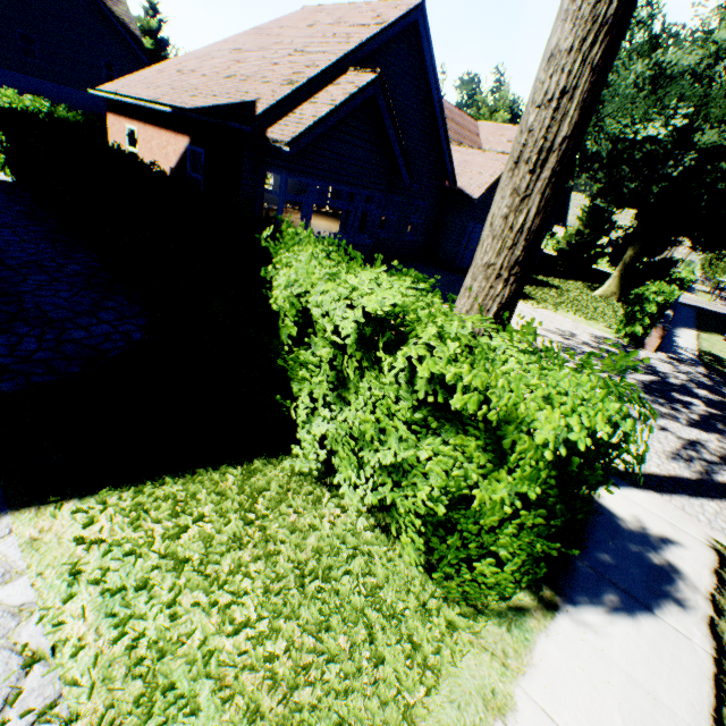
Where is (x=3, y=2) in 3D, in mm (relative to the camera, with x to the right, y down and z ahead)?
(-23815, -23890, 24078)

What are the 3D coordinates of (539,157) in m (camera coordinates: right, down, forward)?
(1.41, -1.64, 2.90)

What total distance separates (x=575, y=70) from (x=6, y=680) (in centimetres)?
539

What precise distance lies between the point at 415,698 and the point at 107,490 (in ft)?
9.88

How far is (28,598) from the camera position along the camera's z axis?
248 centimetres

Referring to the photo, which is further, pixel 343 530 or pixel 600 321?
pixel 600 321

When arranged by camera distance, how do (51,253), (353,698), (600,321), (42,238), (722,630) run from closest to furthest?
(353,698) < (722,630) < (51,253) < (42,238) < (600,321)

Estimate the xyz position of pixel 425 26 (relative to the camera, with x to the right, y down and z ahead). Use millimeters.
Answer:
(1928, -10301, 11117)

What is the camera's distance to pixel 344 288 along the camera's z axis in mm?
3135

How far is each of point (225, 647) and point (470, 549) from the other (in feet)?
6.12

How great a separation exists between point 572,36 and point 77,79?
40.0m

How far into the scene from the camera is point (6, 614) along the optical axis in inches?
93.7

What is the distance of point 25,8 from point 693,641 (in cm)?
4310

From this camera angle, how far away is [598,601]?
3.39 meters

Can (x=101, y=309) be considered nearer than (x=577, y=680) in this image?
No

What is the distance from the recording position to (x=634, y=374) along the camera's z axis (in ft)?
32.7

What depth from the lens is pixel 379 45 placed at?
10820mm

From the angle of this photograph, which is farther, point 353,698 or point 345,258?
point 345,258

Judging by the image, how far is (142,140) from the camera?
13.2 meters

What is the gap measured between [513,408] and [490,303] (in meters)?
1.27

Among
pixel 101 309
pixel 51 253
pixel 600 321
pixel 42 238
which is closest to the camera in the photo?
pixel 101 309

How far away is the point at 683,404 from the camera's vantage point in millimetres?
8719

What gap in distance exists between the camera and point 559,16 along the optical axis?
2.60 m
